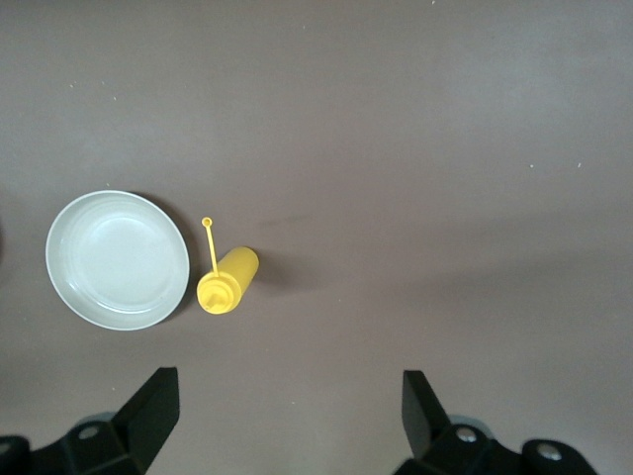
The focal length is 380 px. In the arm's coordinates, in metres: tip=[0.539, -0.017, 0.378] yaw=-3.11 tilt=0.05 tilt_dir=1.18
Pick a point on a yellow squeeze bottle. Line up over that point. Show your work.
Yellow squeeze bottle: at (227, 281)
Going straight down, the gripper lands at: (313, 238)
Error right in the picture ≈ -0.089 m
Error up in the picture ≈ -0.024 m
Picture right, in the arm's axes = (cos(yaw), sin(yaw)) = (cos(-3.11), sin(-3.11)) = (-1.000, -0.032)
Picture up, in the arm's axes = (-sin(yaw), cos(yaw)) = (0.032, -1.000)
Move = error right × picture right + error up × picture up = -0.089 × (-1.000, -0.032) + (-0.024) × (0.032, -1.000) = (0.088, 0.027) m
New position = tip + move = (0.539, -0.017) + (0.088, 0.027) = (0.627, 0.010) m
Distance to move = √(0.088² + 0.027²) = 0.092 m
Lined up already (within 0.02 m)? 0.092 ≥ 0.02, so no
